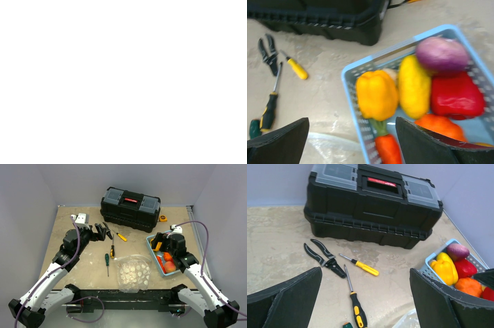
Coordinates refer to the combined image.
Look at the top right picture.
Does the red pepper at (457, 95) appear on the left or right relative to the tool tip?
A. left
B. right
B.
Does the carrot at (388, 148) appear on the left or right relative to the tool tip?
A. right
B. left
A.
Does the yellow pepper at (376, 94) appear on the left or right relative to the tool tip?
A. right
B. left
A.
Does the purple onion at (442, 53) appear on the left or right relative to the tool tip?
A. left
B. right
B.
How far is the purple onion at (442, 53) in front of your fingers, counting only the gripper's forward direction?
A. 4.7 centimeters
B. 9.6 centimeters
B.
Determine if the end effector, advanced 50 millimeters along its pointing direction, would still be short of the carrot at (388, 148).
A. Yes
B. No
B.
